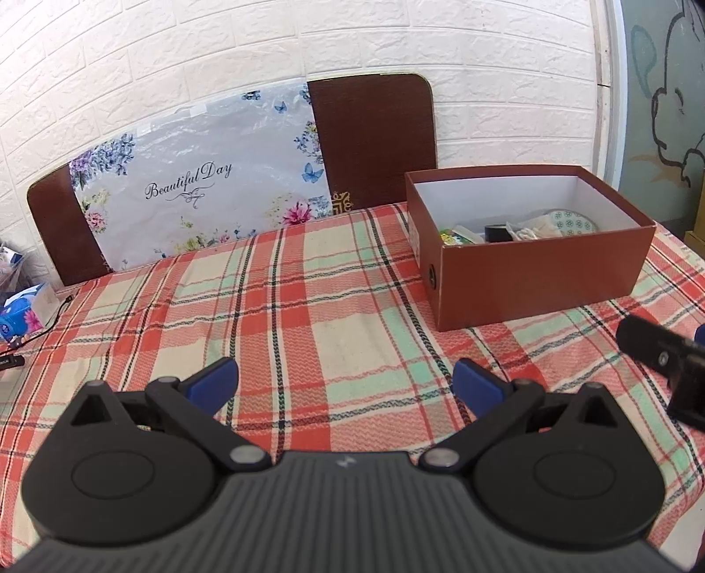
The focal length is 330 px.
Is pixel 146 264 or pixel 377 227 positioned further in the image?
pixel 146 264

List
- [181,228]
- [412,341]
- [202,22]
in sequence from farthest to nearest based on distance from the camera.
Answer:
[181,228]
[202,22]
[412,341]

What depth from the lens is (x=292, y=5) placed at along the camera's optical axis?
0.38 meters

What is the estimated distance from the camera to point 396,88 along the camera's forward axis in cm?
47.3

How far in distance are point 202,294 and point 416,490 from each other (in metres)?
0.43

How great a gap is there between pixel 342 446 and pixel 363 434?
20 millimetres

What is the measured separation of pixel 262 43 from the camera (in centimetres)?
41.4

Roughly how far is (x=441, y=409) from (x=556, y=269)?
0.562 ft

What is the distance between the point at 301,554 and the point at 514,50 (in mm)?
733

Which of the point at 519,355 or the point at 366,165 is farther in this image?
the point at 366,165

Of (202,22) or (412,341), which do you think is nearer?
(412,341)

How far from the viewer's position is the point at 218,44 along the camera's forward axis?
0.40m

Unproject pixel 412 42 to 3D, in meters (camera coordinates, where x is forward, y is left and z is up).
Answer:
(0.442, -0.118, 0.413)

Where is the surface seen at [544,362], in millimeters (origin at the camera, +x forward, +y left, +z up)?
(256, -185, -73)

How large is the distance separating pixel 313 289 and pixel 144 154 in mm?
381

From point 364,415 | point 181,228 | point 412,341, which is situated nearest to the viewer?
point 364,415

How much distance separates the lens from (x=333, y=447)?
232 mm

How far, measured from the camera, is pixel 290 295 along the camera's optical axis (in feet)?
1.31

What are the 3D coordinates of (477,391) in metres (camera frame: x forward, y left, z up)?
(0.110, -0.049, -0.040)

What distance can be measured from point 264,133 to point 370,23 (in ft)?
0.86

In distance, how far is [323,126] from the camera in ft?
1.61

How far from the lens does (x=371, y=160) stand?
534 mm

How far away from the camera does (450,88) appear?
0.50m
